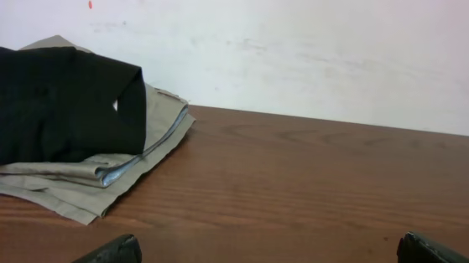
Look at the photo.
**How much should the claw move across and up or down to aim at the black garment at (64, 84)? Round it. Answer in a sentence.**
You'd go 25 centimeters left and 0 centimeters up.

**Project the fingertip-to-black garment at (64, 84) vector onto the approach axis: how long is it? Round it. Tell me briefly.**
Still 26 centimeters.

